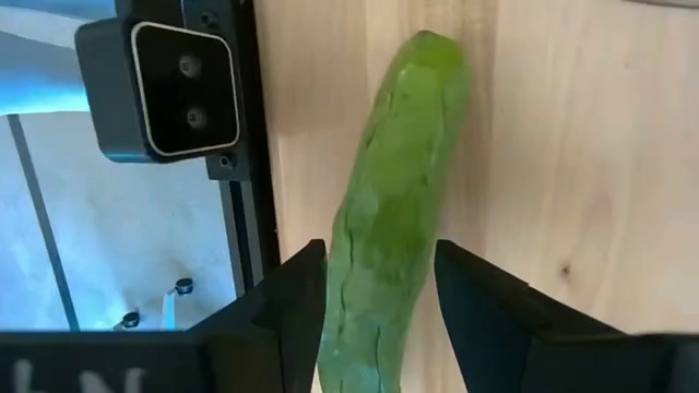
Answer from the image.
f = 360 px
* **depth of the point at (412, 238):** 11.0 cm
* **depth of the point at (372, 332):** 11.8 cm
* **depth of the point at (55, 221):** 147.7 cm
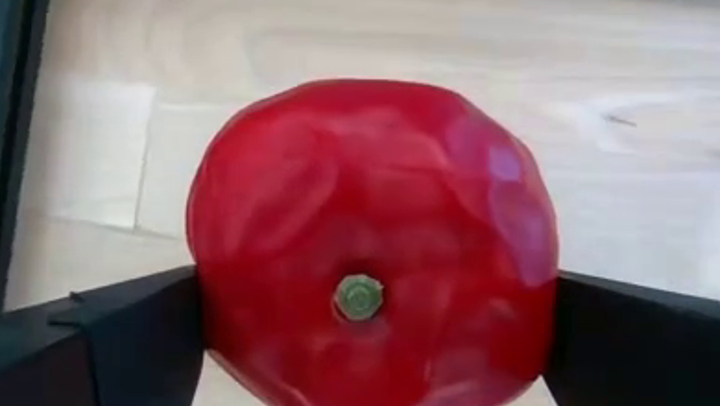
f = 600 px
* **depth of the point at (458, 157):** 9.2 cm
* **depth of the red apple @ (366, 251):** 8.9 cm
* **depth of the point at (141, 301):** 7.3 cm
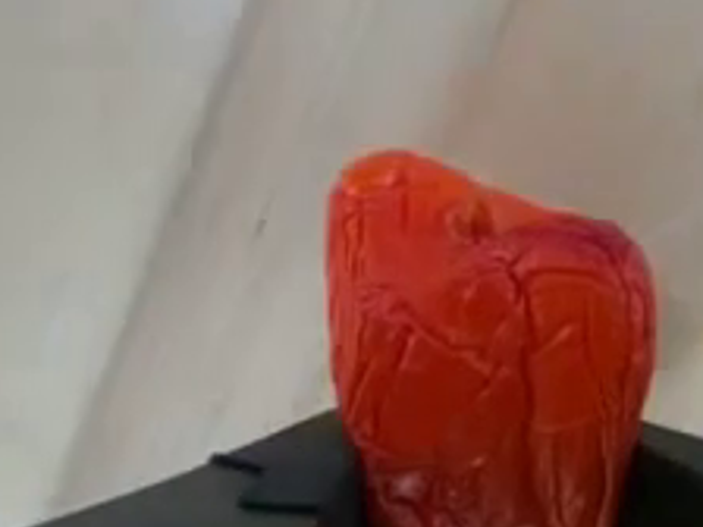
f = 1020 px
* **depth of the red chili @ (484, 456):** 8.5 cm
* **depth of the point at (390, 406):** 8.5 cm
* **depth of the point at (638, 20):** 13.1 cm
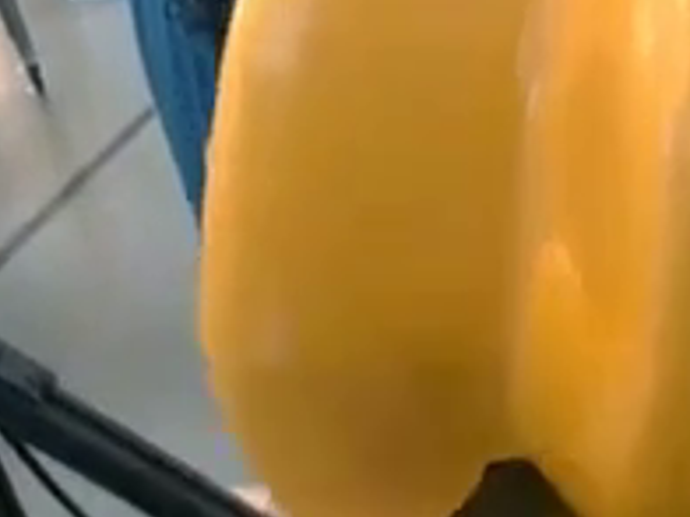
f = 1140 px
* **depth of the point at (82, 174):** 359.6 cm
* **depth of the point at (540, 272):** 9.5 cm
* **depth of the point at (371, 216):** 9.9 cm
